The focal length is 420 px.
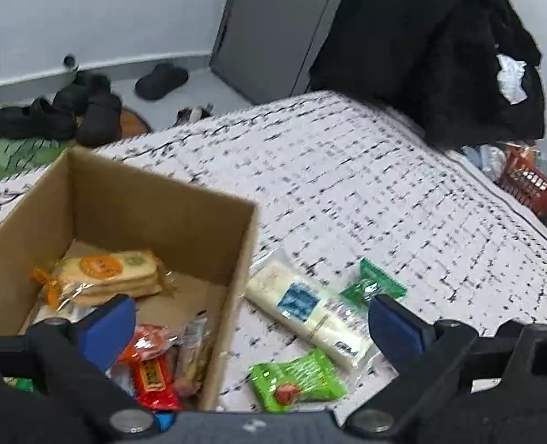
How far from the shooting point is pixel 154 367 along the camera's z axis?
0.252 m

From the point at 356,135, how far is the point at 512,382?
560 mm

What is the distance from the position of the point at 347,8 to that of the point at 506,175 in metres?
0.439

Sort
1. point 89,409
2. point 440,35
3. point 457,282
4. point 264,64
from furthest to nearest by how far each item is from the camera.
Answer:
1. point 264,64
2. point 440,35
3. point 457,282
4. point 89,409

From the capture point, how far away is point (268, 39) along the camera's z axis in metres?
1.437

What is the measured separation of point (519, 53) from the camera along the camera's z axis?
0.697 meters

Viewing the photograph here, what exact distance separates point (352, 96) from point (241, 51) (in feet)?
3.314

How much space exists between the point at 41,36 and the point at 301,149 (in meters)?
1.050

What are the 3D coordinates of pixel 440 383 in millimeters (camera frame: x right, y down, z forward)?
(33, 32, 73)

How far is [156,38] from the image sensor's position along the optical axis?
4.569 ft

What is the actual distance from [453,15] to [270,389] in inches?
23.76

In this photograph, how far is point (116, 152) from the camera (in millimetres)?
417

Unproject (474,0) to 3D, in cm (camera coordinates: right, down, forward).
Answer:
(34.0, -36.0, 55.4)

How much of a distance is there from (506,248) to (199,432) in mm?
571

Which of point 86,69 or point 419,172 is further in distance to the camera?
point 86,69

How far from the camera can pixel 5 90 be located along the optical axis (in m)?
1.071

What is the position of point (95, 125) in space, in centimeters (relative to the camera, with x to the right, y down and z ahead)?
(-51.9, -28.0, 110.2)

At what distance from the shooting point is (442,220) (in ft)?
1.679

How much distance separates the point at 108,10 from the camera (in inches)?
46.04

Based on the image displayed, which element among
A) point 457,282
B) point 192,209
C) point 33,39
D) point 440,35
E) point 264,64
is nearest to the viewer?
point 192,209

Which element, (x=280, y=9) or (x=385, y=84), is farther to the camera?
(x=280, y=9)

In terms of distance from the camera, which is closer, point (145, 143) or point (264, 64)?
point (145, 143)

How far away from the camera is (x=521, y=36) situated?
0.694m
